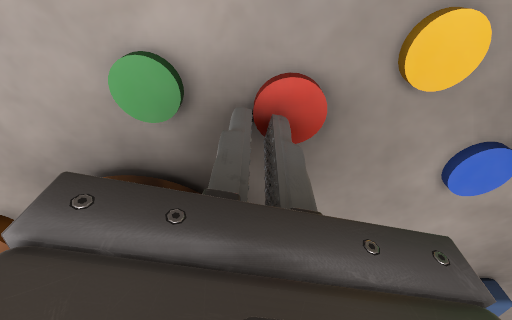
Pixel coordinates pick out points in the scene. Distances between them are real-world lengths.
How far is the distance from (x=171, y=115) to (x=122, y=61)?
37mm

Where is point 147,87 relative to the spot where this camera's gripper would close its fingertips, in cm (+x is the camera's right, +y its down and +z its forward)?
(-6.2, -2.0, -1.1)

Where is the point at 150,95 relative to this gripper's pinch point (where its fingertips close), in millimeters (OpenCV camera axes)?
(-62, -16, -8)

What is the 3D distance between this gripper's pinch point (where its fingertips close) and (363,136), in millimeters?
73

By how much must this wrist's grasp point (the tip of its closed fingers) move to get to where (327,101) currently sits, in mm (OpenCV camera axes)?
(42, -15, 1)

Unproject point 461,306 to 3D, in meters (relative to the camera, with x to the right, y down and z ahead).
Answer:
(0.048, 0.034, 0.058)

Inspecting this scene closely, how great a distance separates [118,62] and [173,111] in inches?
1.45

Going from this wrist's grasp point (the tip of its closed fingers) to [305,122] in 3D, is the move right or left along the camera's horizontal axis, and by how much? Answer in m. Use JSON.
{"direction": "right", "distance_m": 0.029}

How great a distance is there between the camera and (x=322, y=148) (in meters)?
0.173

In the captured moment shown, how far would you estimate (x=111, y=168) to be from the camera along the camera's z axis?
18.7 cm

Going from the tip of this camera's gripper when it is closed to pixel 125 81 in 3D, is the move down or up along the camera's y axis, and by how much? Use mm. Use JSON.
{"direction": "up", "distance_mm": 23}

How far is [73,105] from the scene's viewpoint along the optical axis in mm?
156

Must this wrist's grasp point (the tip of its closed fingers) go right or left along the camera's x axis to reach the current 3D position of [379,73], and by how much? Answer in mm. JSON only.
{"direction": "right", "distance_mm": 69}

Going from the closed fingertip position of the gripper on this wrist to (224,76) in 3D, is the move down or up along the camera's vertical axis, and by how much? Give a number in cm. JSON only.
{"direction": "up", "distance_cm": 2.7}

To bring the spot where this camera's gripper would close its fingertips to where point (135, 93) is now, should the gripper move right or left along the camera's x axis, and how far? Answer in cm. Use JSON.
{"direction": "left", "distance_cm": 7.0}

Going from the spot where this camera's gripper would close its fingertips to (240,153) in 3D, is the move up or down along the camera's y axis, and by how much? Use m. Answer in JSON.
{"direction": "down", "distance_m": 0.018}

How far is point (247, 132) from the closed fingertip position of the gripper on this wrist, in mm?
30

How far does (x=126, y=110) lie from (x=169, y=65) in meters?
0.039

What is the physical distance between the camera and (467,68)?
0.132 meters

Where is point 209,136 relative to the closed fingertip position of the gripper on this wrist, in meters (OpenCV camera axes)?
(-0.033, 0.005, 0.018)
